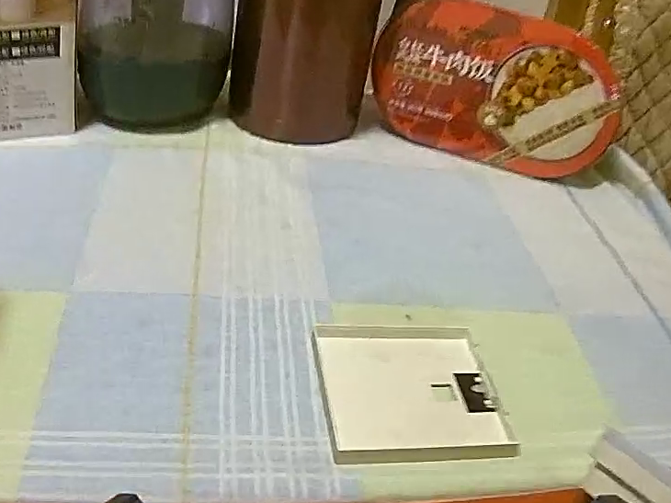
Pushing the checked cloth located at (x=165, y=265) from its right side in the image, would it travel toward the middle or the edge of the photo?
the edge
Which side of centre would the checked cloth located at (x=165, y=265) appear on in a copy of this photo wrongly mirrored left-to-right twice, right or left?
left
To move the red food tub located at (x=496, y=86) toward the middle of the image, do I slide it right or left?
left
